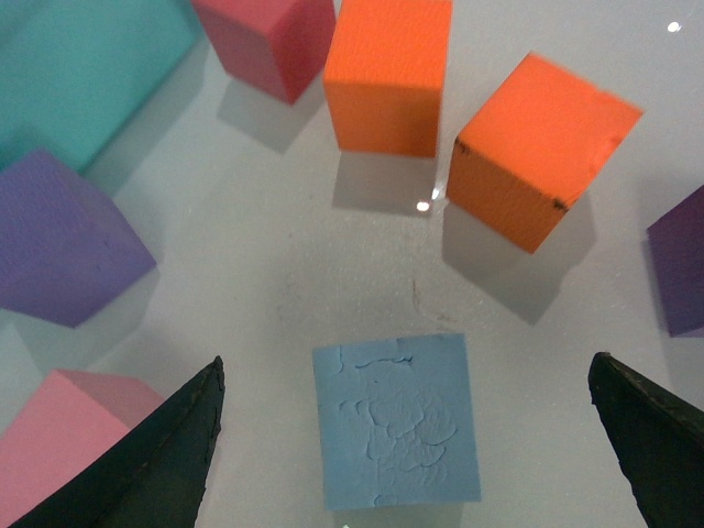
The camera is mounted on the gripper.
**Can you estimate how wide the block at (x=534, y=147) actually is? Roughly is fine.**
6 cm

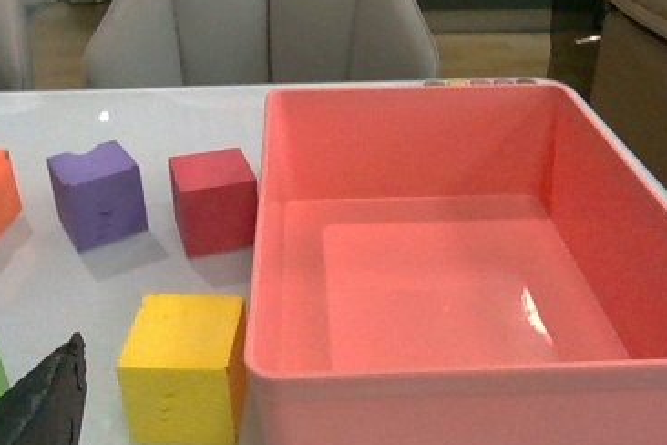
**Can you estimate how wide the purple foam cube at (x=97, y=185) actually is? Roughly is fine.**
7 cm

